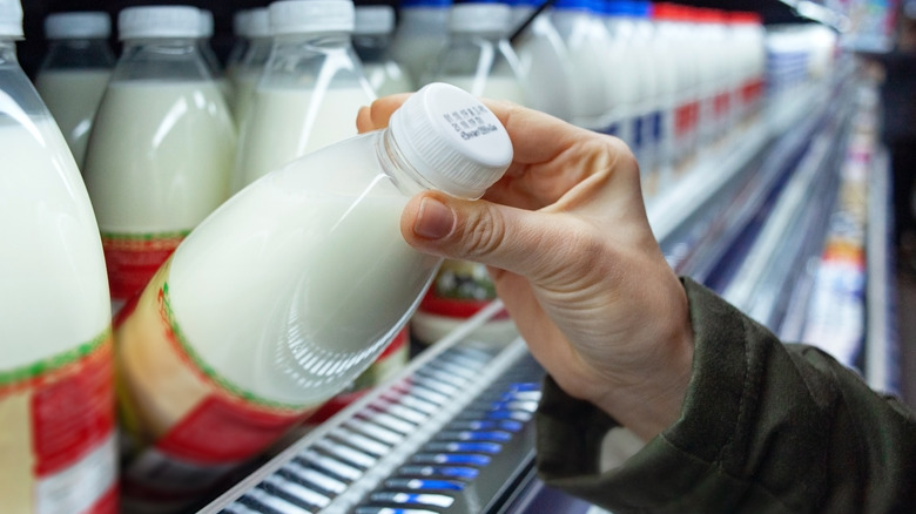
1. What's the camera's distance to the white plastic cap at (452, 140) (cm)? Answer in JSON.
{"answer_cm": 38.9}
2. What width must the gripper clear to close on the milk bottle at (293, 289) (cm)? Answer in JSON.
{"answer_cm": 7.7}
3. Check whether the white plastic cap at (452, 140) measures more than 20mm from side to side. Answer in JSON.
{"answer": true}
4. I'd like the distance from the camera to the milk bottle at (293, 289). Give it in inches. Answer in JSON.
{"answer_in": 16.6}
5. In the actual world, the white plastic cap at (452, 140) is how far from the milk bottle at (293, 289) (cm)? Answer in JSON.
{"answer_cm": 8.3}
